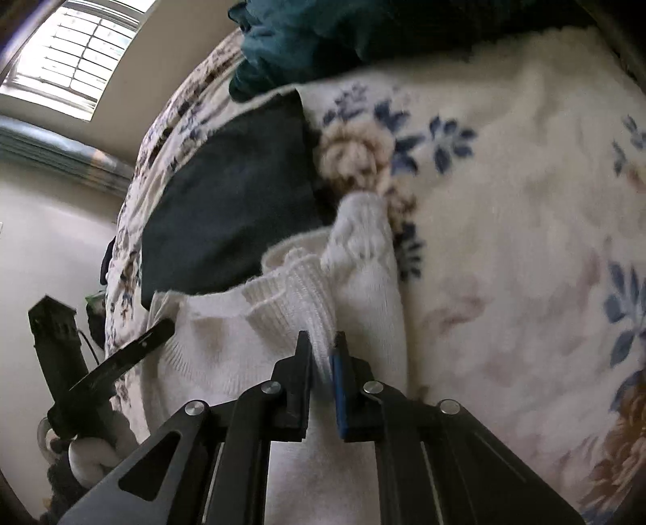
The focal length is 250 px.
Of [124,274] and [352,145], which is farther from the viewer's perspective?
[124,274]

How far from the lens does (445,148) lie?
0.173 metres

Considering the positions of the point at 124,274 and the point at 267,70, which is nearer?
the point at 267,70

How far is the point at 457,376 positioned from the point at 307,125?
0.306 m

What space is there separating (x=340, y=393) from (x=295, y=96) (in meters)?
0.349

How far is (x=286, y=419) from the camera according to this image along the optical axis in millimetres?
69

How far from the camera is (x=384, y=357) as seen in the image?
13.9cm

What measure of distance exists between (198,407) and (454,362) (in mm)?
158

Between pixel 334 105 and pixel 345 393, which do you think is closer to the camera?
pixel 345 393

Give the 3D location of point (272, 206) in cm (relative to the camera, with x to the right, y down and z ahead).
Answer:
(-4.8, -7.0, 24.1)

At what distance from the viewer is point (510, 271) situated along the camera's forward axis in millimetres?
136

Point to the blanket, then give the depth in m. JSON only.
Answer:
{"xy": [504, 242], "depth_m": 0.140}

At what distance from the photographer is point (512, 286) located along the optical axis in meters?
0.134

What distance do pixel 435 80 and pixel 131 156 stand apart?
2.001 metres

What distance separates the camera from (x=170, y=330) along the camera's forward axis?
20.1 centimetres

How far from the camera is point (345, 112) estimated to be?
0.795 ft

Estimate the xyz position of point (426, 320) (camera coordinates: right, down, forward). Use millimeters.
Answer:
(77, 32, 165)

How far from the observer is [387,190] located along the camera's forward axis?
20.1 cm
